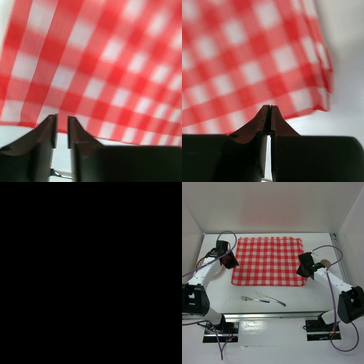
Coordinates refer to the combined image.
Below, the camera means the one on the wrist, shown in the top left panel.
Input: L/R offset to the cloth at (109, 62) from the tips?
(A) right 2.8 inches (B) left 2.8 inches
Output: (A)
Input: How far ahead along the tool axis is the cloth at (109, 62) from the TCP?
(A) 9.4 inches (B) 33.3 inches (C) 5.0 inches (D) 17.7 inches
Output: (C)
